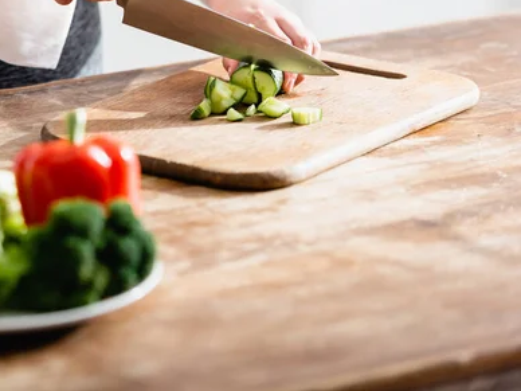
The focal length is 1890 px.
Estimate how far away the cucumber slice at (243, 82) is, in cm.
156.4
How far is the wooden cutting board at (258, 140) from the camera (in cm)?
151.4
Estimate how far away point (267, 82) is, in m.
1.562
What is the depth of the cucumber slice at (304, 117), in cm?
151.3
